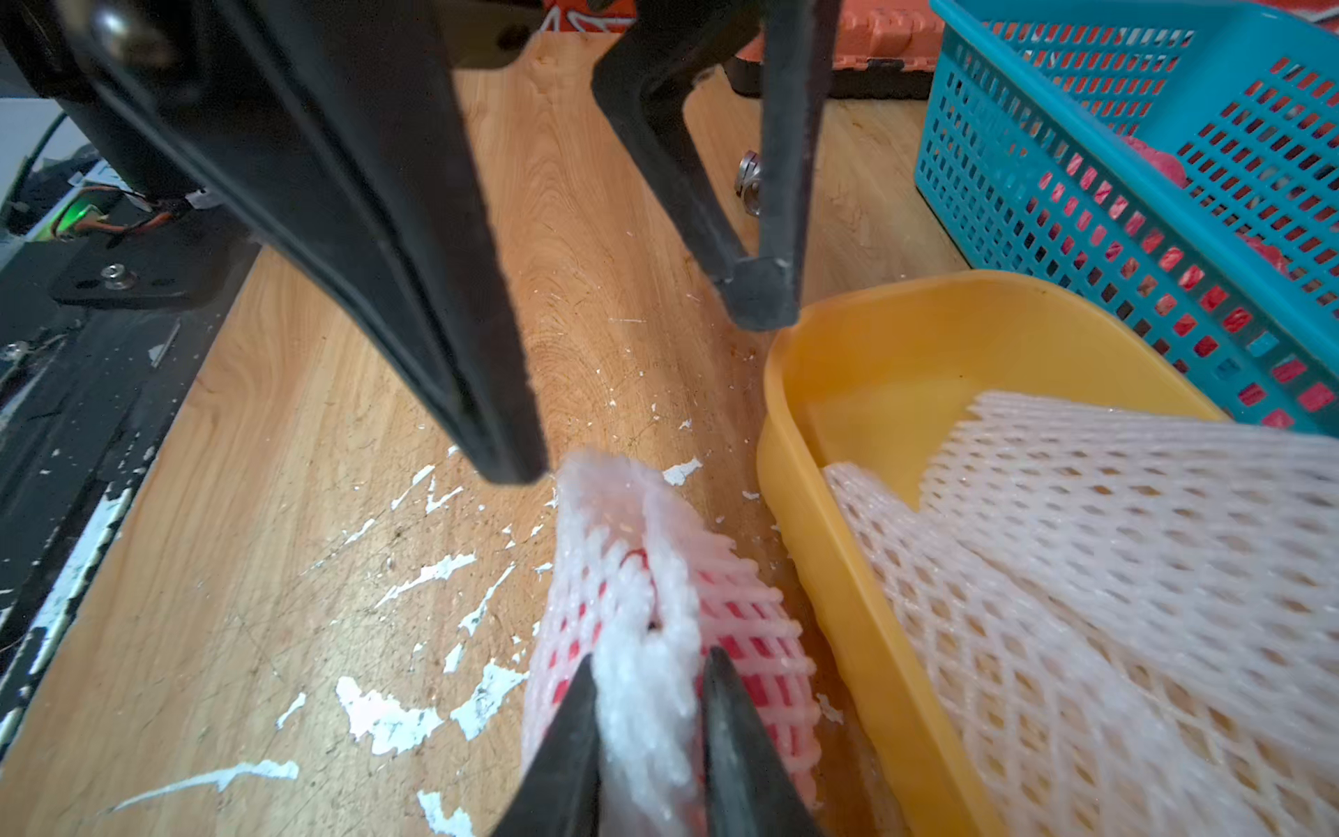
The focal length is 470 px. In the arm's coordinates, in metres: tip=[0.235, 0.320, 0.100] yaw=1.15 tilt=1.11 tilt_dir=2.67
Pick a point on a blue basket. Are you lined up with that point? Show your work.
Blue basket: at (1086, 144)
Spot straight below the gripper: (658, 675)
Offset right in the picture ≈ 0.186 m
Offset up in the picture ≈ 0.194 m
Picture right, in the arm's axes = (cos(yaw), sin(yaw)) = (cos(1.15), sin(1.15)) = (0.408, 0.913)
Picture up, in the arm's axes = (-sin(yaw), cos(yaw)) = (-0.913, 0.408)
Move = offset right * picture right + offset up * picture up = 0.186 * (0.408, 0.913) + 0.194 * (-0.913, 0.408) = (-0.101, 0.249) m
Goal = tip + move = (0.235, 0.320) + (-0.101, 0.249) = (0.134, 0.569) m
Distance to move = sqrt((-0.101)^2 + 0.249^2) = 0.269 m
Lined up (within 0.02 m)? 0.269 >= 0.02, so no
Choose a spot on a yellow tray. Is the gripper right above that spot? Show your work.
Yellow tray: at (904, 326)
Spot straight below the gripper: (658, 675)
Offset right in the picture ≈ 0.117 m
Offset up in the picture ≈ 0.141 m
Picture right, in the arm's axes = (cos(yaw), sin(yaw)) = (cos(1.15), sin(1.15)) = (0.408, 0.913)
Picture up, in the arm's axes = (-sin(yaw), cos(yaw)) = (-0.913, 0.408)
Move = offset right * picture right + offset up * picture up = 0.117 * (0.408, 0.913) + 0.141 * (-0.913, 0.408) = (-0.081, 0.164) m
Goal = tip + move = (0.235, 0.320) + (-0.081, 0.164) = (0.154, 0.484) m
Distance to move = sqrt((-0.081)^2 + 0.164^2) = 0.183 m
Lined up (within 0.02 m)? 0.183 >= 0.02, so no
